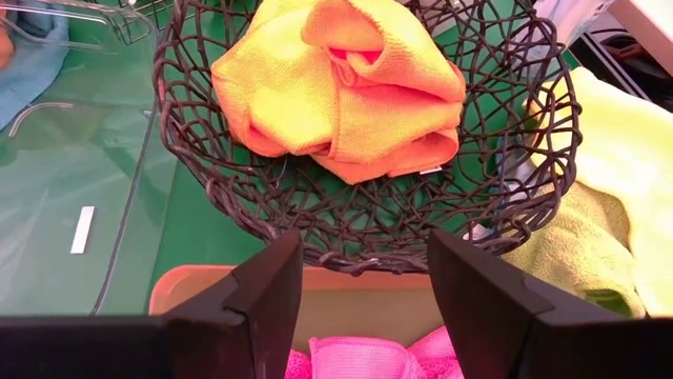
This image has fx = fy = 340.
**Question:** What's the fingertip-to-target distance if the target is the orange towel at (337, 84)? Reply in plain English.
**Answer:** Measured from the fingertips, the orange towel at (337, 84) is 17.6 cm away.

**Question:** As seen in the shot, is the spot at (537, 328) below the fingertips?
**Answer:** Yes.

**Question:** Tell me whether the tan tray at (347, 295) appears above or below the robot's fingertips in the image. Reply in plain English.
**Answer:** In the image, the tan tray at (347, 295) is below the robot's fingertips.

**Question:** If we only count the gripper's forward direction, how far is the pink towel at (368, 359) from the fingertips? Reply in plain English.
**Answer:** Along the tool axis, the pink towel at (368, 359) sits beyond the tool tip by 9.4 cm.

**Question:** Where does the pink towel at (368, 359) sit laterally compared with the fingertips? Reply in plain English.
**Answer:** With respect to the gripper tips, the lateral displacement of the pink towel at (368, 359) is 1.4 cm to the right.

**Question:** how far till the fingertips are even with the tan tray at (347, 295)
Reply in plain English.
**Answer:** The approach depth from the fingertips to the tan tray at (347, 295) is about 14.2 cm.

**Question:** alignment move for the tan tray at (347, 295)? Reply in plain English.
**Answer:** For the TCP to aim directly at the tan tray at (347, 295), the required in-plane correction is 0.1 cm to the left and 12.9 cm down.

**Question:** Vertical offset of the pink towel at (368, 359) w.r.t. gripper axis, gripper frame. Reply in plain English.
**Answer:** The gripper's vertical error to the pink towel at (368, 359), expressed in its own frame, is 15.0 cm down.

